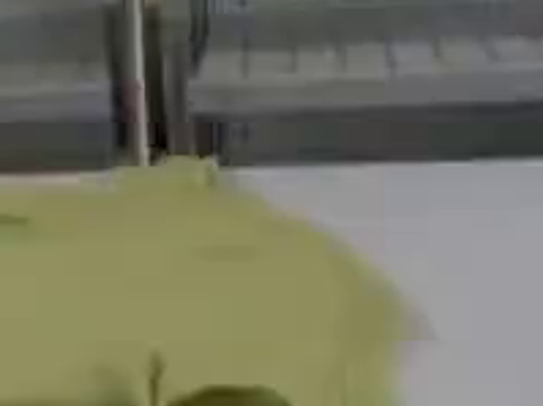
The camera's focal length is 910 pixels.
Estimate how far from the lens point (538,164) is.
Roughly 0.616 metres
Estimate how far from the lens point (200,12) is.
Roughly 1.304 metres
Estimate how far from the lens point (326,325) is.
Roughly 0.433 metres
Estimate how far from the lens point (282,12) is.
Roughly 1.412 metres
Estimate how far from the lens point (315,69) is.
Roughly 1.110 metres
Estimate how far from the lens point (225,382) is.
Roughly 0.386 metres
